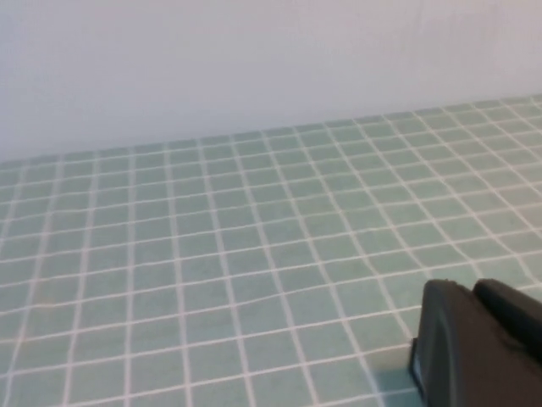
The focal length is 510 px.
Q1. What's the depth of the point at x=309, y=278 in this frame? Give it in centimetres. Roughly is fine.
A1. About 51 centimetres.

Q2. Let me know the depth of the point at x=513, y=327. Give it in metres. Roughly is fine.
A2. About 0.09 metres.

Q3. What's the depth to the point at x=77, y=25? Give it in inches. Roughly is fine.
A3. About 25 inches.

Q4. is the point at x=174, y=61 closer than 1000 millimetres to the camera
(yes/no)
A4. Yes.

